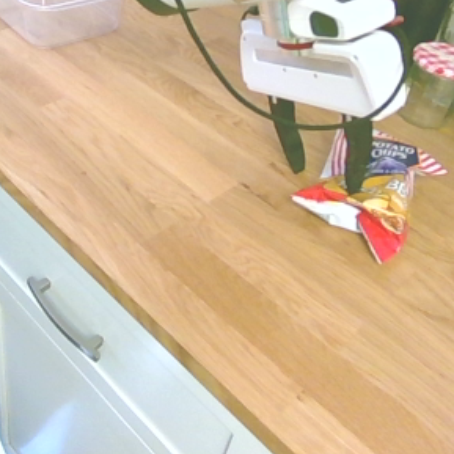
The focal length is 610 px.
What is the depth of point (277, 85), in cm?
65.8
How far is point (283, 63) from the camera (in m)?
0.636
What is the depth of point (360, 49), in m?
0.531
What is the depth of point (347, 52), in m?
0.540
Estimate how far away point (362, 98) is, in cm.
55.6
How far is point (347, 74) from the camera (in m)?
0.562
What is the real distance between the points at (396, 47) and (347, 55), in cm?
4.3
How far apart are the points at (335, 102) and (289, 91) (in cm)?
6.4
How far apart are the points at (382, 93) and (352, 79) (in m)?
0.031
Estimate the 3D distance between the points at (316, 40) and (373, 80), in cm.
6.6
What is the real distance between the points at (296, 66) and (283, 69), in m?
0.021
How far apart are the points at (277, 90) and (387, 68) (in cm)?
14.1
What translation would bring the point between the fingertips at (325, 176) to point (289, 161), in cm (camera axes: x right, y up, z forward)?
-3.3, 1.6, 2.9
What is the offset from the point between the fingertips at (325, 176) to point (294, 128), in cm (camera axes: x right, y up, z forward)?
-3.1, 5.4, 1.6
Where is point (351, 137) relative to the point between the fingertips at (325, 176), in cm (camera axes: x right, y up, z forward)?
0.3, 4.3, -7.4
